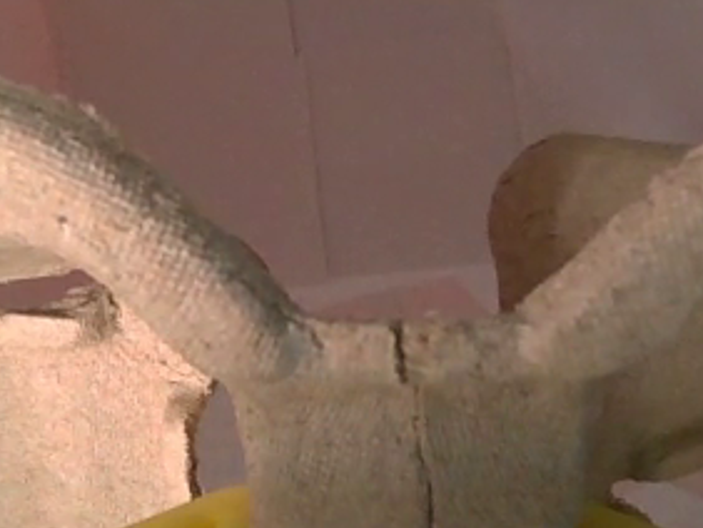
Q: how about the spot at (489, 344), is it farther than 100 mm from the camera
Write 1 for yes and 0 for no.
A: 0
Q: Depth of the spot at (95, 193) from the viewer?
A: 6.4 cm
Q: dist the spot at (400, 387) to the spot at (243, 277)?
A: 1.3 cm
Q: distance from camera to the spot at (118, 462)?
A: 10.9 cm
